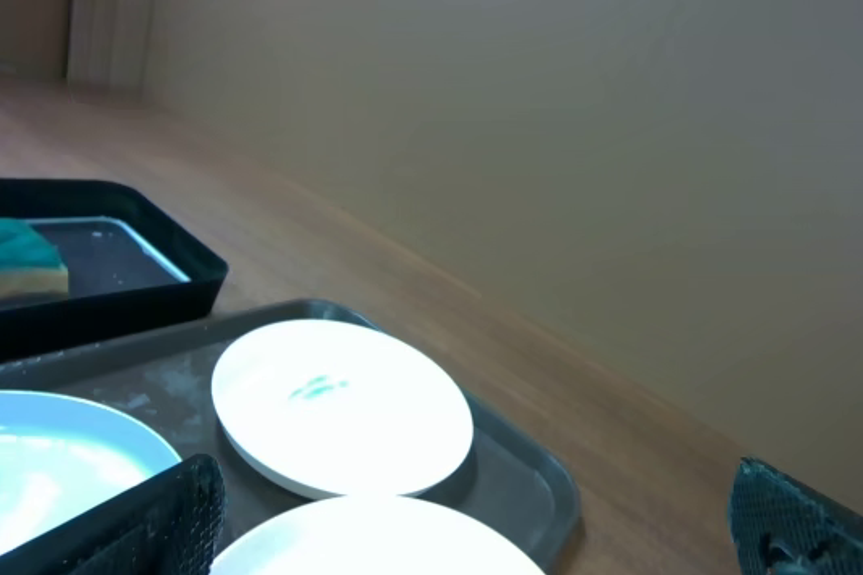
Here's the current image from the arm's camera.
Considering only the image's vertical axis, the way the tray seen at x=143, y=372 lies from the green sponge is down.
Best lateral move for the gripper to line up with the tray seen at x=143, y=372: left.
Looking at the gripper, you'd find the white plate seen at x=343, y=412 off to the left in this shot.
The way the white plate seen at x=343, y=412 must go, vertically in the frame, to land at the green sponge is up.
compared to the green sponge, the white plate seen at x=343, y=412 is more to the right in this shot.
